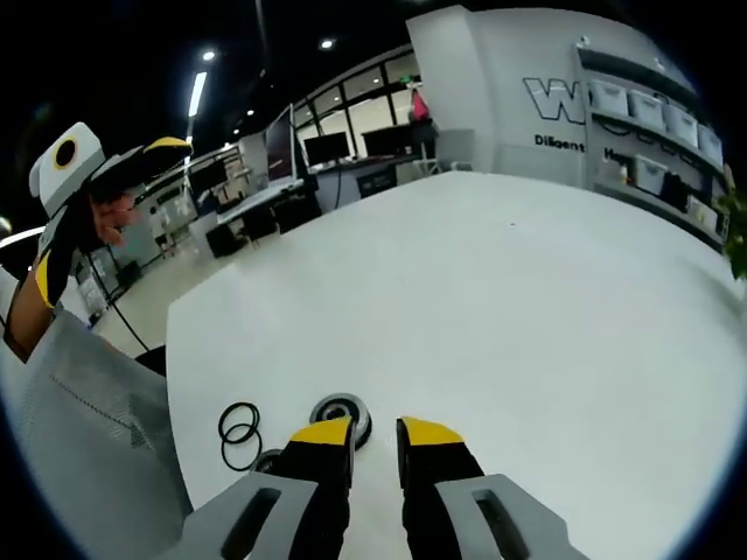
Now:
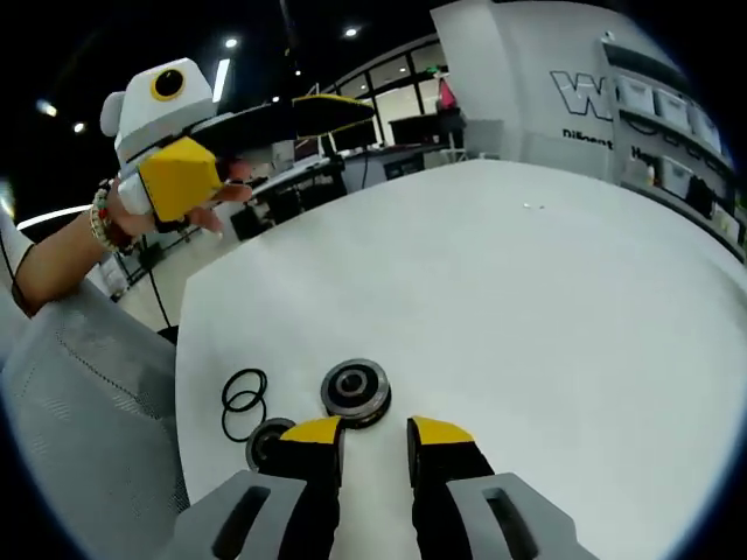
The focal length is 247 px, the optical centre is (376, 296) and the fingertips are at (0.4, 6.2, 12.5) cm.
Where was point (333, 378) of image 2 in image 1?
[319, 412]
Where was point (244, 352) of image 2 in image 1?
[234, 384]
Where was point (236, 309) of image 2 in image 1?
[221, 340]
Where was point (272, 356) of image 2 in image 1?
[260, 387]
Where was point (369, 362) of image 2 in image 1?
[350, 396]
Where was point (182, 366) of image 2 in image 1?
[174, 398]
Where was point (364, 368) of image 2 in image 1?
[346, 402]
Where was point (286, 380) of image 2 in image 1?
[277, 413]
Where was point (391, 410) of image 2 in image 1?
[372, 438]
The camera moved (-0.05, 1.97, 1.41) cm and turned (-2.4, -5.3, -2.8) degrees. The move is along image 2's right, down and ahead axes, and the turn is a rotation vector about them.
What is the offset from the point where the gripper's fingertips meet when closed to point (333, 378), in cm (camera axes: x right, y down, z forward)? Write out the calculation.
Same point in image 1: (319, 412)
Lens distortion: too large to triangulate
Estimated depth ≈ 14.6 cm
Right of the camera ≈ -2.7 cm
Down from the camera ≈ 5.1 cm
From the fingertips = (right, down, depth) - fingertips = (-2.7, 5.1, 14.6) - (0.4, 6.2, 12.5) = (-3.1, -1.1, 2.1) cm
Between the fingers? no
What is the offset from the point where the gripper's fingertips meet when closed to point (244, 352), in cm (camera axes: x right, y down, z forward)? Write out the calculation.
Same point in image 1: (234, 384)
Lens distortion: too large to triangulate
Estimated depth ≈ 21.0 cm
Right of the camera ≈ -12.8 cm
Down from the camera ≈ 5.4 cm
From the fingertips = (right, down, depth) - fingertips = (-12.8, 5.4, 21.0) - (0.4, 6.2, 12.5) = (-13.2, -0.8, 8.5) cm
Between the fingers? no
